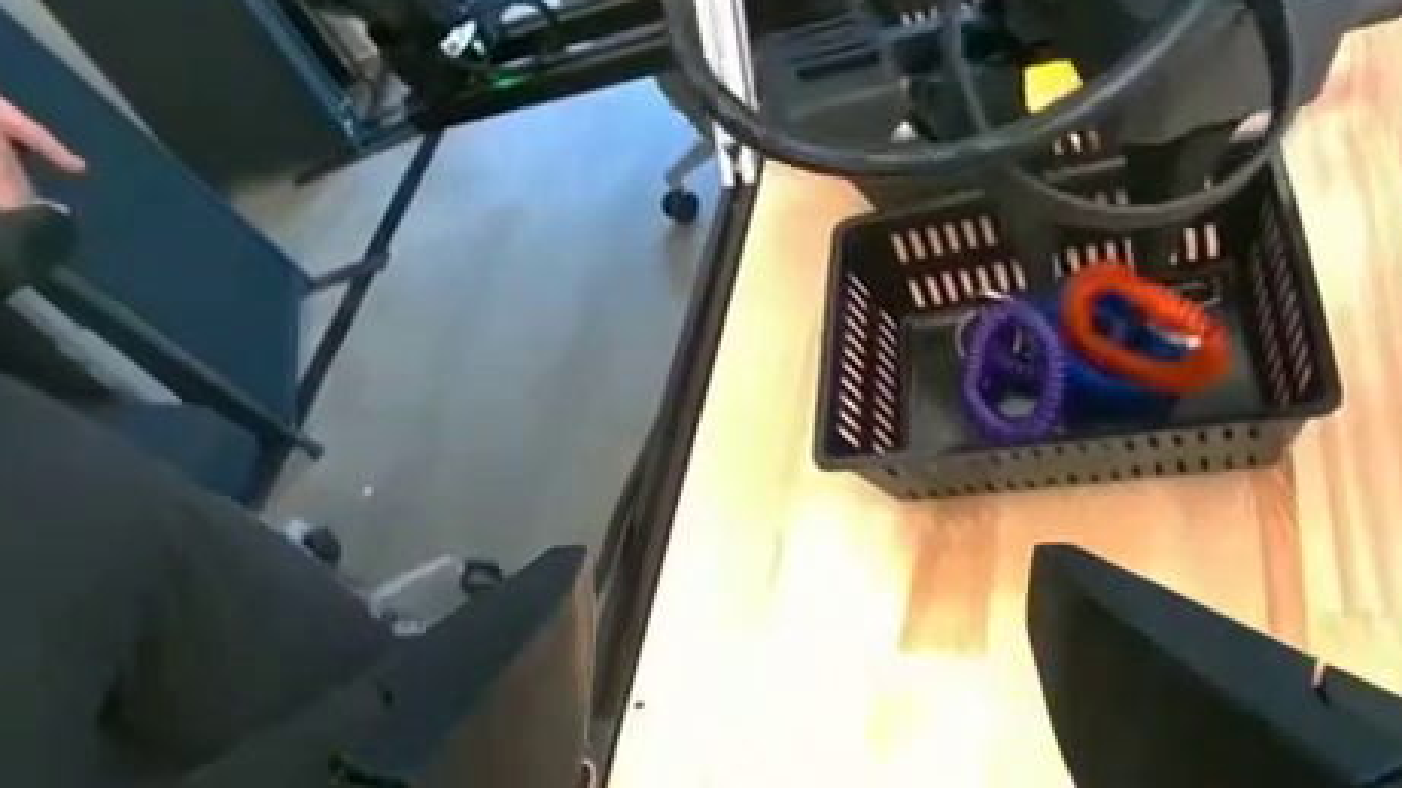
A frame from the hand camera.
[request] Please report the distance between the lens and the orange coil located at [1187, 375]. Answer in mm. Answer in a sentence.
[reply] The distance from the camera to the orange coil located at [1187, 375] is 337 mm.
